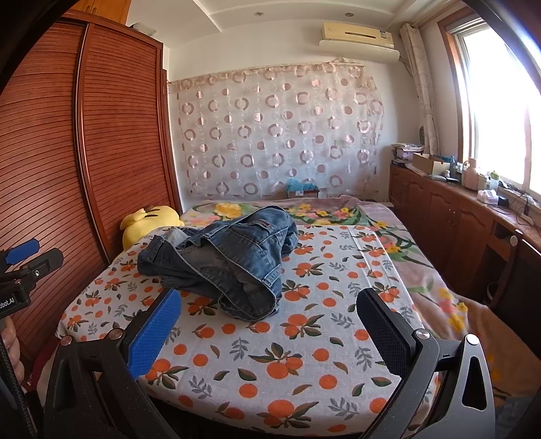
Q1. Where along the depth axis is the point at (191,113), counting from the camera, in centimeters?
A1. 189.1 centimeters

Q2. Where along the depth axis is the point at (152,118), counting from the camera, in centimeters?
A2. 101.8 centimeters

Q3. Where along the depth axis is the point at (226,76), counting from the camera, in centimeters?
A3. 169.8 centimeters

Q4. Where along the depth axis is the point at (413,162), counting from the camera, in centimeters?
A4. 147.3 centimeters

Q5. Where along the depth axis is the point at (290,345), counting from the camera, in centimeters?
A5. 18.1 centimeters

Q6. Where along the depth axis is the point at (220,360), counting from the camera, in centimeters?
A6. 16.8 centimeters

